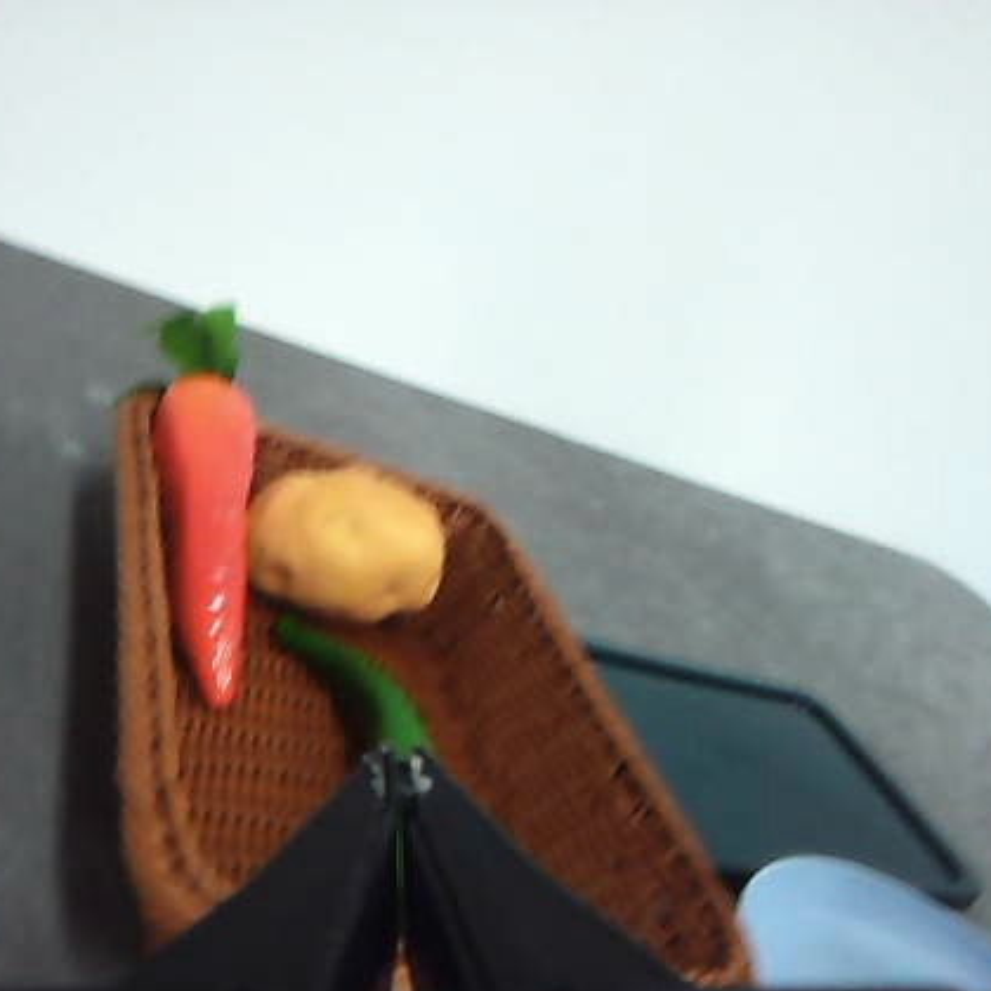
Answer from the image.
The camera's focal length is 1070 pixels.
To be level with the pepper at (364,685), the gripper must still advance 0.246 metres.
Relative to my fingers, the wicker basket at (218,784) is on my left.
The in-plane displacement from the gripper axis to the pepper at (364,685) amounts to 0.013 metres to the left and 0.110 metres down.
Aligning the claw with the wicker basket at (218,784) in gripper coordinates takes 0.059 metres to the left and 0.117 metres down.
